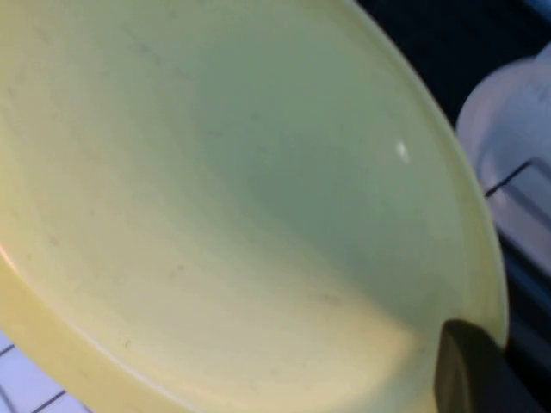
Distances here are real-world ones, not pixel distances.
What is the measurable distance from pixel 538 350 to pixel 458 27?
447 mm

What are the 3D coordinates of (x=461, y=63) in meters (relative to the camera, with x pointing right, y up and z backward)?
(0.171, 0.133, -0.465)

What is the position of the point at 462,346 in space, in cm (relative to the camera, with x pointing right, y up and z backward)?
(3.7, -2.5, -9.9)

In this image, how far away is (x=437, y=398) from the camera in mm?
116

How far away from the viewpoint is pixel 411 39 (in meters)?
0.47

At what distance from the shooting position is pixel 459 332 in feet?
0.35

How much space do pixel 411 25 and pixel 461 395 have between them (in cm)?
44.9

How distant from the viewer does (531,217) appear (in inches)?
15.11

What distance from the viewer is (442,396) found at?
112 millimetres

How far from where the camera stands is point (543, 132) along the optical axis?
15.35 inches

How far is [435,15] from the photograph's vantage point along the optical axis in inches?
19.08

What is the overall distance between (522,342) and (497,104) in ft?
1.15

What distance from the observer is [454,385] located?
0.330 ft

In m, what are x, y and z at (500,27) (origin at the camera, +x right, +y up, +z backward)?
(0.212, 0.170, -0.479)

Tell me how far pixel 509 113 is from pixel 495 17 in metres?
0.13

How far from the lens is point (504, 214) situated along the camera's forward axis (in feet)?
1.28
